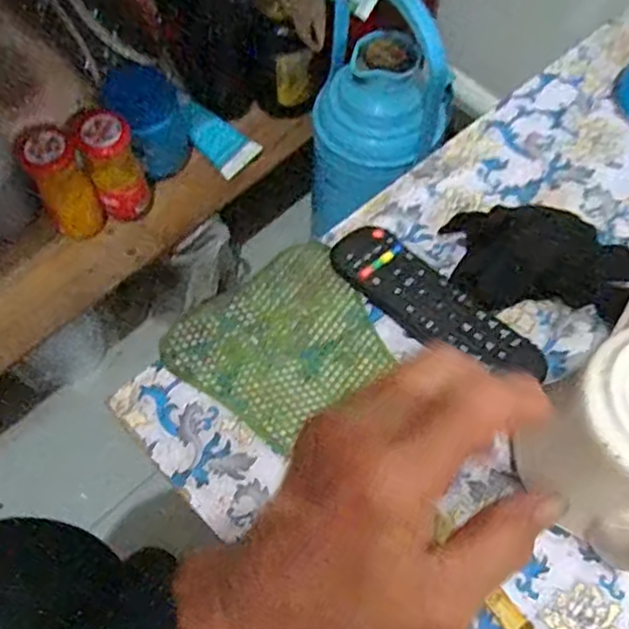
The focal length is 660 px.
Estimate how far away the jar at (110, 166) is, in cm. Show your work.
Opposite edges: (93, 110), (135, 221)
Physical span across the view ≈ 13.7 cm
Apparent span = sqrt((135 - 93)^2 + (221 - 110)^2) = 119 px
Depth = focal length * physical span / apparent span = 660 * 13.7 / 119 = 76.0 cm
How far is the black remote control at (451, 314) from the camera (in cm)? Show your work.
Opposite edges: (348, 233), (542, 382)
Physical span across the view ≈ 15.2 cm
Apparent span = sqrt((542 - 348)^2 + (382 - 233)^2) = 245 px
Depth = focal length * physical span / apparent span = 660 * 15.2 / 245 = 40.9 cm
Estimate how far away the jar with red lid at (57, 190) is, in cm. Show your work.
Opposite edges: (34, 127), (89, 239)
Physical span across the view ≈ 14.4 cm
Apparent span = sqrt((89 - 34)^2 + (239 - 127)^2) = 125 px
Depth = focal length * physical span / apparent span = 660 * 14.4 / 125 = 76.0 cm
